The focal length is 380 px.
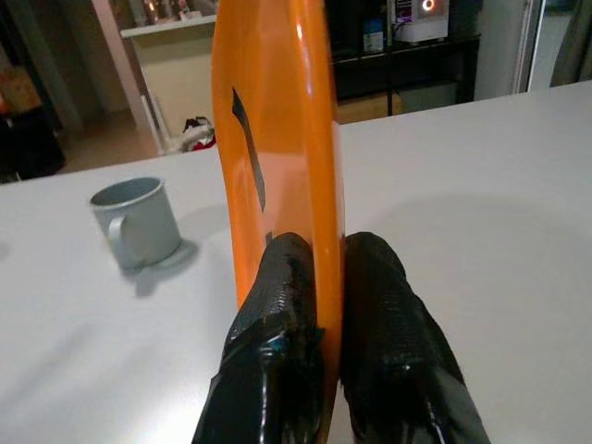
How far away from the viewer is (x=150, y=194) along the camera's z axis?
37.0 cm

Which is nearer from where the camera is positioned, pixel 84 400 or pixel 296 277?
pixel 296 277

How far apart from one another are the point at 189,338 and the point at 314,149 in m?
0.269

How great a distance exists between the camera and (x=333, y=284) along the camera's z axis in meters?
0.063

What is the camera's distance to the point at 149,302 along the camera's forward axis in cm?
33.9

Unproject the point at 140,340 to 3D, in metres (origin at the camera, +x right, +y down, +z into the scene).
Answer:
(-0.124, 0.098, 0.298)

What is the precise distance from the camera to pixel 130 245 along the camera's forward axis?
37.1 cm

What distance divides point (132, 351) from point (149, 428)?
0.246 ft

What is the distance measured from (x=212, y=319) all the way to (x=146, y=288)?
93 millimetres

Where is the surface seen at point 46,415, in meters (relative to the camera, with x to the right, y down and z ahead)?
(-0.165, 0.131, 0.249)

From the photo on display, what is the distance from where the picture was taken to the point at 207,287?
1.135 feet

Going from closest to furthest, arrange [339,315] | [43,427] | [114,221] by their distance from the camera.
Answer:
[339,315] < [43,427] < [114,221]

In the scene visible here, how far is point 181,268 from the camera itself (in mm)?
379

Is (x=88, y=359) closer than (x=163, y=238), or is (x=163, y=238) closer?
(x=88, y=359)

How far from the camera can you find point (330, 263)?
2.46 inches

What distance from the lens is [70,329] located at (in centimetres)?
32.2

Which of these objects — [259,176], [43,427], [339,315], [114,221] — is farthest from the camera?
[114,221]

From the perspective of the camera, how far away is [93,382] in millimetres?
267

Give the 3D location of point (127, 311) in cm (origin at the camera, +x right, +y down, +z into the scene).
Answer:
(-15.0, 8.3, 33.3)

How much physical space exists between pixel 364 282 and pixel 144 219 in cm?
34.0

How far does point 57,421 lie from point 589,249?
0.418 meters

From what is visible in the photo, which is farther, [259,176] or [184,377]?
[184,377]

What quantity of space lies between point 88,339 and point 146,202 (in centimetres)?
13.2
